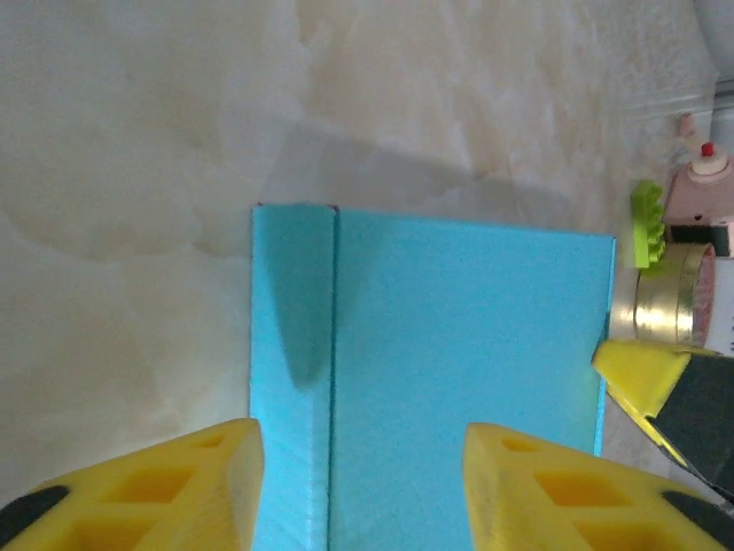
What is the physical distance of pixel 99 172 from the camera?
0.092 metres

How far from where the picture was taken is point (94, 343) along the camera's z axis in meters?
0.094

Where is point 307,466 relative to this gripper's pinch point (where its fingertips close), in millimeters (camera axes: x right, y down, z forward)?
(-13, 9, 11)

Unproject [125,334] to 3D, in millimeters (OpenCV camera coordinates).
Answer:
(-51, 12, 98)

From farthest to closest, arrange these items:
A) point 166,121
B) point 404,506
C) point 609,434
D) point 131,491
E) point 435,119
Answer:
point 609,434
point 435,119
point 404,506
point 166,121
point 131,491

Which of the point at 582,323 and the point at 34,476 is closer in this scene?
the point at 34,476

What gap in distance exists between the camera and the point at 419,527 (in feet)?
0.425

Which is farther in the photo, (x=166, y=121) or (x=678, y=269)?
(x=678, y=269)

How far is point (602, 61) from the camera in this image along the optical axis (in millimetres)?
281

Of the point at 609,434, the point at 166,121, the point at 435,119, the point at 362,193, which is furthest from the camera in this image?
the point at 609,434

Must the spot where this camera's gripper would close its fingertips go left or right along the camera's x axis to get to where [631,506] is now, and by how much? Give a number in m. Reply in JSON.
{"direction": "right", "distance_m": 0.036}

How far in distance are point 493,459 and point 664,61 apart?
44.1 cm

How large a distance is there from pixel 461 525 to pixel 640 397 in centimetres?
11.5

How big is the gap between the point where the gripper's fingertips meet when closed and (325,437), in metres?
0.014

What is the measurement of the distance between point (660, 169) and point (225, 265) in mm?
421

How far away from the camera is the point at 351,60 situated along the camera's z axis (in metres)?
0.137

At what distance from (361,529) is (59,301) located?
8.9 cm

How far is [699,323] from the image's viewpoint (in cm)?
37.3

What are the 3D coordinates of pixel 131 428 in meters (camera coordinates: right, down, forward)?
(-0.051, 0.034, 0.100)

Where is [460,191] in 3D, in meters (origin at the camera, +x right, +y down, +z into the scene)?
(0.041, -0.036, 0.182)

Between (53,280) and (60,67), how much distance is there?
4.1 centimetres

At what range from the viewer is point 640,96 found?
340 millimetres

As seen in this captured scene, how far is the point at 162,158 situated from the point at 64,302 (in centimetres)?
3.7

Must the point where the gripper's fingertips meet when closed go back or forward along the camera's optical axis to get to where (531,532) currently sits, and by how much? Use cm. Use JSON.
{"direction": "back", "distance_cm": 3.4}

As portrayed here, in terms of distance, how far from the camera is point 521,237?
0.524ft

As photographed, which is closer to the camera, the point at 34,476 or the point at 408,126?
the point at 34,476

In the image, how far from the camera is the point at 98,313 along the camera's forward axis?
0.094 m
